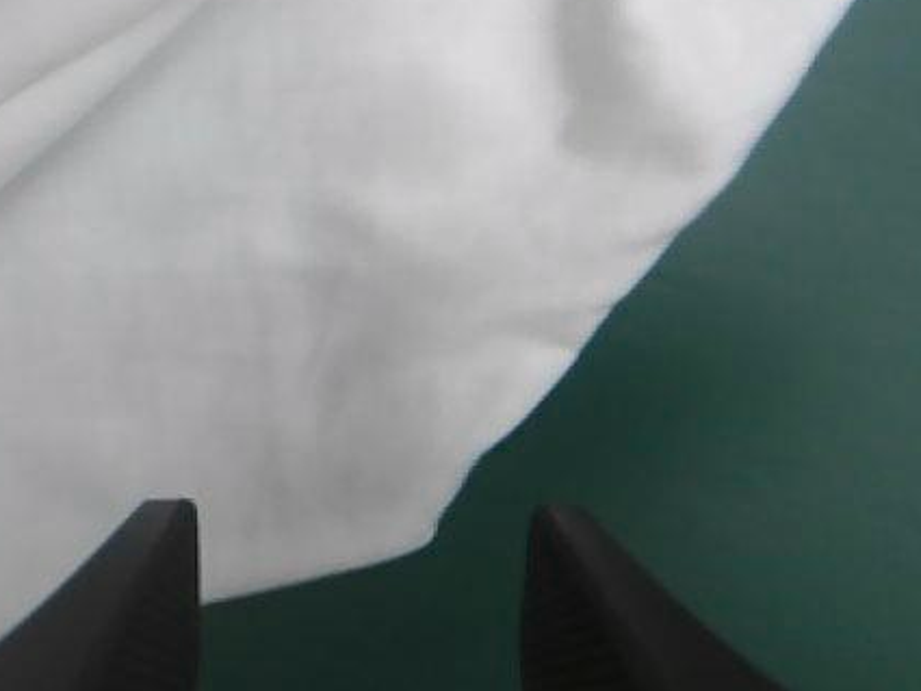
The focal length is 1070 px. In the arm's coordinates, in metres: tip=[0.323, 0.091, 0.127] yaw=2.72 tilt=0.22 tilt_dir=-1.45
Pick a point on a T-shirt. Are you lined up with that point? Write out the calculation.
T-shirt: at (200, 198)
Where the gripper would land: (391, 454)
Offset right in the image ≈ -0.031 m
Offset up in the image ≈ 0.039 m
Image right, in the arm's axes = (cos(yaw), sin(yaw)) = (cos(2.72), sin(2.72)) = (-0.912, 0.409)
Image up, in the arm's axes = (-sin(yaw), cos(yaw)) = (-0.409, -0.912)
Move = offset right × image right + offset up × image up = -0.031 × (-0.912, 0.409) + 0.039 × (-0.409, -0.912) = (0.012, -0.048) m
Goal = tip + move = (0.323, 0.091) + (0.012, -0.048) = (0.335, 0.043) m
Length of the move = √(0.012² + (-0.048)²) = 0.049 m
Lined up (within 0.02 m)? 0.049 ≥ 0.02, so no
